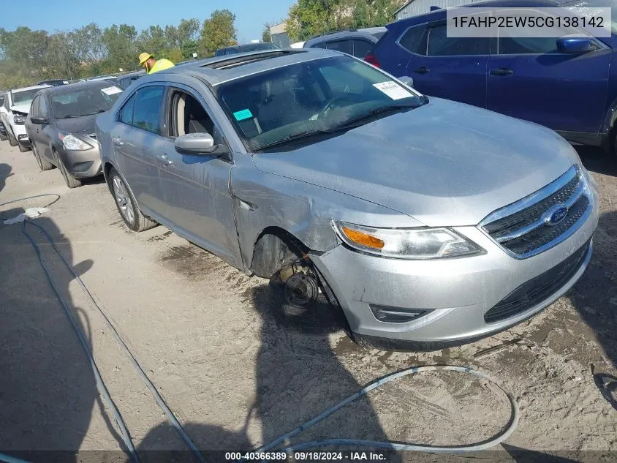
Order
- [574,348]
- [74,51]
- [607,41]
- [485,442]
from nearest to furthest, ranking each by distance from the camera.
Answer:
[485,442] < [574,348] < [607,41] < [74,51]

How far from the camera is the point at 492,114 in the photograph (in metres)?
3.63

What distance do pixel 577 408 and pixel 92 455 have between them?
2.46 metres

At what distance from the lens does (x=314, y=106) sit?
3.71 meters

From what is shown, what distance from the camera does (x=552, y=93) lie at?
524 cm

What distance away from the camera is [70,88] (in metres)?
9.38

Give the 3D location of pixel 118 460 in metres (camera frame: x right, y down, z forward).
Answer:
(-0.98, 1.17, 2.66)

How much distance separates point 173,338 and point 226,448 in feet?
4.00

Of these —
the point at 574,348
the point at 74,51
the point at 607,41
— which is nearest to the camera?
the point at 574,348

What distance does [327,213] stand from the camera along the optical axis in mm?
2685

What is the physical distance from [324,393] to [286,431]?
0.31m

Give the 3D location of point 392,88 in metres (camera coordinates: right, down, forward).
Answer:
(0.66, -1.12, 4.10)

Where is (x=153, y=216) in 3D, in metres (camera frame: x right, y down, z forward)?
(-1.49, -0.14, 5.00)

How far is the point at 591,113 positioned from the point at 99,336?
4786 millimetres

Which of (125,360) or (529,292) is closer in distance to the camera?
(529,292)

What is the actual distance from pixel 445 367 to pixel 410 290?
2.25 ft

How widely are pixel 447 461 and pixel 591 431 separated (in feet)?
2.23

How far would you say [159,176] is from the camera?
14.4ft

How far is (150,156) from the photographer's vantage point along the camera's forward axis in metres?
4.45

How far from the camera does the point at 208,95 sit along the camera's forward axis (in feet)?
12.1

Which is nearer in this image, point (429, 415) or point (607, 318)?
point (429, 415)

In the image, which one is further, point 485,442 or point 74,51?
point 74,51

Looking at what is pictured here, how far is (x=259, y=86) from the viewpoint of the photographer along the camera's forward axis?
3764mm
